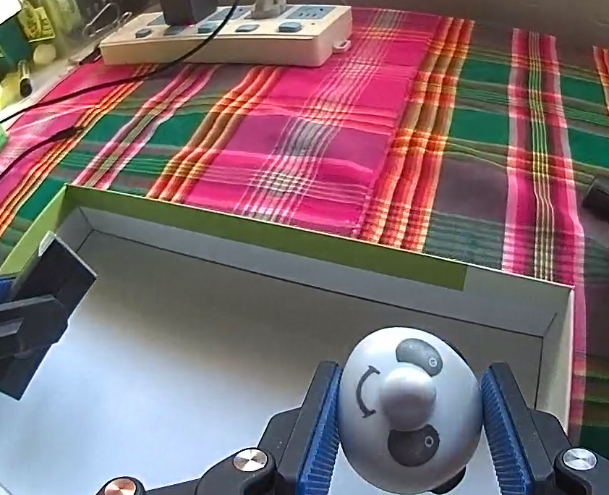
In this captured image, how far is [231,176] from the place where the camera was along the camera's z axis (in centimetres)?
24.1

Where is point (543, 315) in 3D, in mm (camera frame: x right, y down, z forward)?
(82, 24, 138)

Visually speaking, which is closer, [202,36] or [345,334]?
[345,334]

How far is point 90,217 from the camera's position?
0.22 metres

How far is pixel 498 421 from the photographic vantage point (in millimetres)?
85

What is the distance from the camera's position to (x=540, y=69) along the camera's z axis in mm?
286

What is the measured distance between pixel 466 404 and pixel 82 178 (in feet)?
0.89

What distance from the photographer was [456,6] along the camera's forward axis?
403mm

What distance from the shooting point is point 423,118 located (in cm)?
25.6

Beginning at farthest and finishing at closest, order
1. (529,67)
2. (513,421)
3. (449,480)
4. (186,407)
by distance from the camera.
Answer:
(529,67) → (186,407) → (449,480) → (513,421)

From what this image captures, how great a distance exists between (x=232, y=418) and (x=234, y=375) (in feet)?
0.06

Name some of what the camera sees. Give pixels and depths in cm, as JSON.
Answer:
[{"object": "round white panda-faced toy", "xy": [408, 408], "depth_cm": 9.4}]

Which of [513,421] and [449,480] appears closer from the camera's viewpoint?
[513,421]

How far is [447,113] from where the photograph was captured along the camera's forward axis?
0.844 ft

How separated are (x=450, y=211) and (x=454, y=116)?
0.281 ft

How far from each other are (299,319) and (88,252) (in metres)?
0.13

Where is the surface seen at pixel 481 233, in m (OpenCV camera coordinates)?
(0.080, -0.007, 0.191)

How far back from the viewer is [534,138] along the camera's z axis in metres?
0.23
